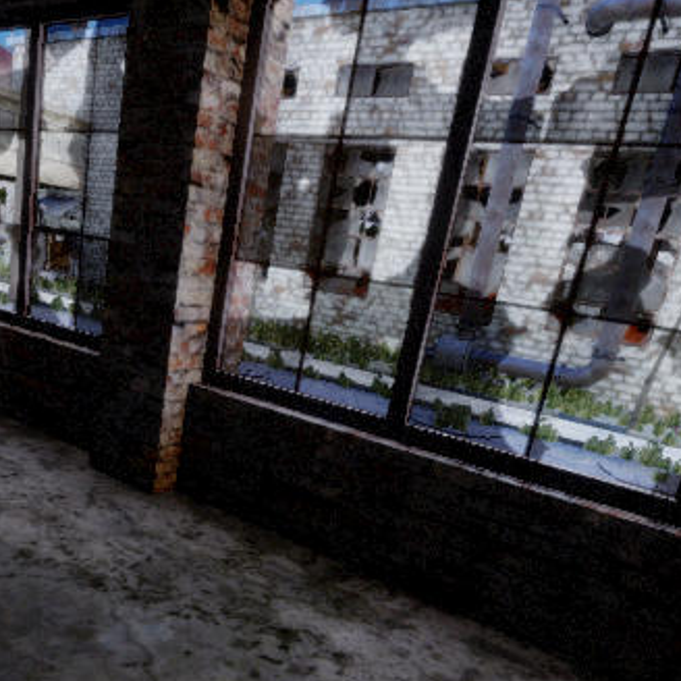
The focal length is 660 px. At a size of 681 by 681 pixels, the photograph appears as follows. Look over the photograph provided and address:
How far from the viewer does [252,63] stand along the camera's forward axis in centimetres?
390

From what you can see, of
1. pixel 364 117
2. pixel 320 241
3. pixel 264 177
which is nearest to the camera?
pixel 264 177

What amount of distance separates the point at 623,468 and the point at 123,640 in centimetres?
1226

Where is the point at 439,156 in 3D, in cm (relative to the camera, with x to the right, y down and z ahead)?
(293, -573, 2406)

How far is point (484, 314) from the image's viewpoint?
2677 cm

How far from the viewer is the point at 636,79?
2777 cm

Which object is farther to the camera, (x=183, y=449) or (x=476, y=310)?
(x=476, y=310)

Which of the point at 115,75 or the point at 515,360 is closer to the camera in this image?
the point at 515,360

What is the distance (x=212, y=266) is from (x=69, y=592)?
2096 millimetres

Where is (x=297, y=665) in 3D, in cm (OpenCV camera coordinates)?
(-16, 127, 243)

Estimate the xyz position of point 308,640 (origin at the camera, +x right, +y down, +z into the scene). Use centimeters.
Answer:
(-13, 126, 263)

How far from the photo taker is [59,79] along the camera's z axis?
33080 millimetres

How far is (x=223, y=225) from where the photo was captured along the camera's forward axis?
400 cm

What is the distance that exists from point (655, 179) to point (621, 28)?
473 centimetres

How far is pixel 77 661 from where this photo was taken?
2.13 m

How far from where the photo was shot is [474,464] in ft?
10.8

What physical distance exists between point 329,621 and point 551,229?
20934mm

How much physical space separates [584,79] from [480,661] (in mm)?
21934

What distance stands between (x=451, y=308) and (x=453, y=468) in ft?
78.1

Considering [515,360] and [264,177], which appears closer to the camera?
[264,177]

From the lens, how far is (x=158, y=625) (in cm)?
248

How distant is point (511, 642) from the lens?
3.01 m

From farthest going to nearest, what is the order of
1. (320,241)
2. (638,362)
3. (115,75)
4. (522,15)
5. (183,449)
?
(320,241) → (115,75) → (522,15) → (638,362) → (183,449)
